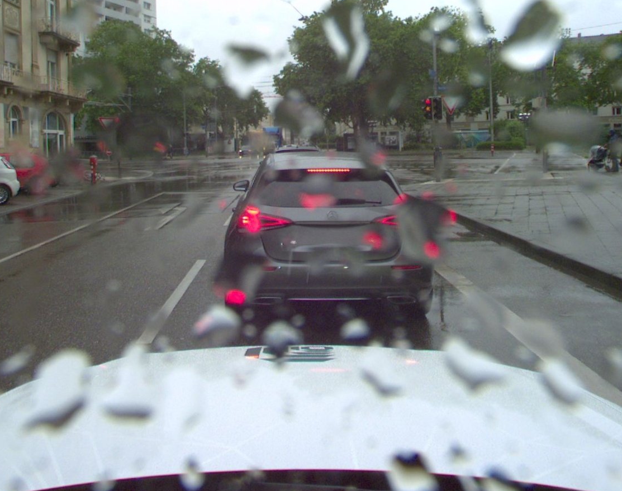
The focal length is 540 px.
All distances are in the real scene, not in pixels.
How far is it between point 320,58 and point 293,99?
6.92 meters

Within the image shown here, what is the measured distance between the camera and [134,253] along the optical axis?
778 centimetres

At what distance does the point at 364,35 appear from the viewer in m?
58.2

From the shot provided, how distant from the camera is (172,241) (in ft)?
28.3

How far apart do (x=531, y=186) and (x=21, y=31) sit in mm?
26758

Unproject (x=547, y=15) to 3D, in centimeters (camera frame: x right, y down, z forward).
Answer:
(295, -282, 654)

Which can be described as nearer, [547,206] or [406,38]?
[547,206]

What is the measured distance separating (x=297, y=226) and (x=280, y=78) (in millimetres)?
61265

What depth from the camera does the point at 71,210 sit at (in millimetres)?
22255

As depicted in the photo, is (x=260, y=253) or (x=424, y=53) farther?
(x=424, y=53)

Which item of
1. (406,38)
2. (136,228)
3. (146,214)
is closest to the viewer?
(136,228)

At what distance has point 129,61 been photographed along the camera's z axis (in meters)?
72.1

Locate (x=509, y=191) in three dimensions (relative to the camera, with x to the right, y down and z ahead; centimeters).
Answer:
(495, -139, 1398)

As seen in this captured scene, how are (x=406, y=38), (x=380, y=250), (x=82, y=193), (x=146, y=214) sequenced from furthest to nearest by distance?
(x=406, y=38), (x=82, y=193), (x=146, y=214), (x=380, y=250)

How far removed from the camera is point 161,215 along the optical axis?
12.2 metres

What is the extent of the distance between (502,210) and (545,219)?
118cm

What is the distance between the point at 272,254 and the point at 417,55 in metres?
58.0

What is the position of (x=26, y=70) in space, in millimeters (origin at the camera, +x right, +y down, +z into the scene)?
(-15866, -9481, 27992)

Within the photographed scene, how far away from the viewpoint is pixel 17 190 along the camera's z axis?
1549 centimetres

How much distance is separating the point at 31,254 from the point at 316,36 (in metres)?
62.0

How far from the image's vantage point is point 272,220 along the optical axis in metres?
4.36

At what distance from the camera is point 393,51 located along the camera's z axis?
185 feet

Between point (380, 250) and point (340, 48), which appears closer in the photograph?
point (380, 250)
